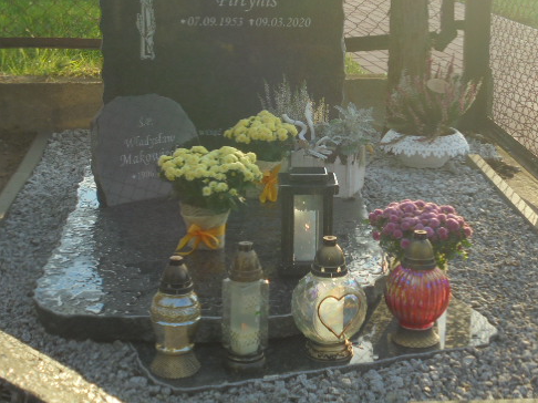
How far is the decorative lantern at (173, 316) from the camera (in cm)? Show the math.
Edge pixels: (175, 254), (175, 379)
Real size ≈ 28.8 cm
Apparent size = 379 − 254 = 125 px
Focal length ≈ 1150 px
Depth = focal length × real size / apparent size = 1150 × 28.8 / 125 = 265.0 cm
